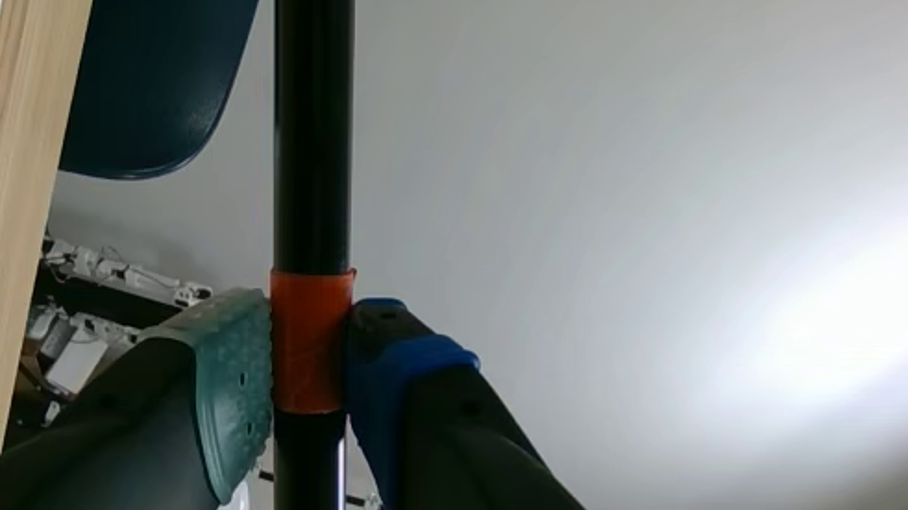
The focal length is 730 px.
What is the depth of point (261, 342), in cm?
11.7
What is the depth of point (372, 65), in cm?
129.5
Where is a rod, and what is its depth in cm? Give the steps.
Position in the image: (313, 104)
Edges: (270, 304), (348, 305)
Apparent size = sqrt((348 - 270)^2 + (305 - 304)^2) = 78 px
Actual size ≈ 1.3 cm
Depth = focal length * actual size / apparent size = 730 * 1.3 / 78 = 12.2 cm
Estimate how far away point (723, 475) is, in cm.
201.4
